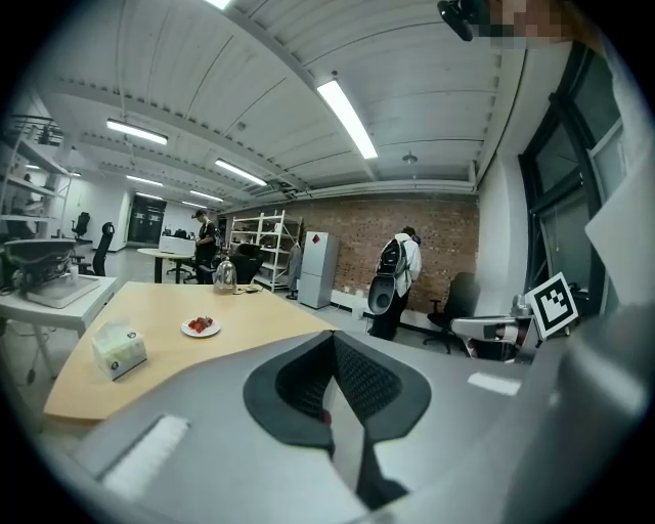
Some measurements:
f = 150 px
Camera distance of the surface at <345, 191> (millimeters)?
Close to 3091 millimeters.
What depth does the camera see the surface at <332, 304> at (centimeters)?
334.3 centimeters or so.
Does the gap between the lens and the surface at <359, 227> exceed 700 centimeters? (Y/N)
N.
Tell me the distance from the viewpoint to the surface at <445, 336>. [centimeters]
I'd say 211.4 centimeters.
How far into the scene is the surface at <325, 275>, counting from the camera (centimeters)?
303.1 centimeters from the camera.
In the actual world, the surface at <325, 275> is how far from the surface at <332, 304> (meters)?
Approximately 0.764 meters.
